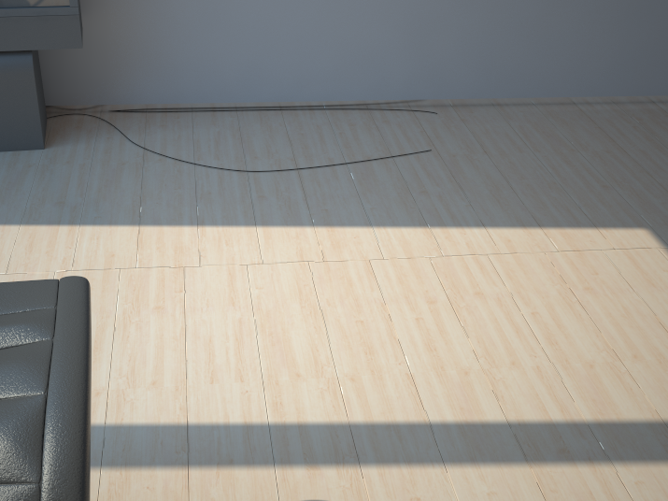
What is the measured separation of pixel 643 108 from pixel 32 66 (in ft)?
11.2

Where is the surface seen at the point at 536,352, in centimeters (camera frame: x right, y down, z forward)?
(71, 36, 294)

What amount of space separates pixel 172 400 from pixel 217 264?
808 mm

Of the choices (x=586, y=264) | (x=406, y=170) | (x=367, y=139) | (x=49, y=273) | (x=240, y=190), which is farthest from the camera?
(x=367, y=139)

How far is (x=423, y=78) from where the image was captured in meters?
4.75

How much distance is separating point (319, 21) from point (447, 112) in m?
0.90

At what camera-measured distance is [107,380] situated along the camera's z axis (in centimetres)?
267

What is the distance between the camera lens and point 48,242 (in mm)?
3361

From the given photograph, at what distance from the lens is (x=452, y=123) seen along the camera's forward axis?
15.2 feet

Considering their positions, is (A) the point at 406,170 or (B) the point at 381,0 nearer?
(A) the point at 406,170

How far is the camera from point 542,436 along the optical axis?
2.59m

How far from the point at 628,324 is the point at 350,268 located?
41.7 inches

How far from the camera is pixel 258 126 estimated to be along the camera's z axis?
4.47 metres

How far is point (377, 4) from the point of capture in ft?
14.7

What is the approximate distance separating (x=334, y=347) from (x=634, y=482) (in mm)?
1034

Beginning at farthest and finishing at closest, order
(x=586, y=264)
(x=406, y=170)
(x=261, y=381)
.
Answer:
(x=406, y=170), (x=586, y=264), (x=261, y=381)

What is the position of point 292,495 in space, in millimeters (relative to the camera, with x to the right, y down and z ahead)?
(-116, 689, 2319)

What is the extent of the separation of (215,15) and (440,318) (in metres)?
2.21

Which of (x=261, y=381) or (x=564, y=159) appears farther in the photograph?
(x=564, y=159)

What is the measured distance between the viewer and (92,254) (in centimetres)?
330

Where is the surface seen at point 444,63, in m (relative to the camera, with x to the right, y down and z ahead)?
(0.62, -1.06, 4.72)

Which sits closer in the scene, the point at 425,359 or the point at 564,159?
the point at 425,359

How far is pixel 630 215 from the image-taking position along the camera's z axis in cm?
385
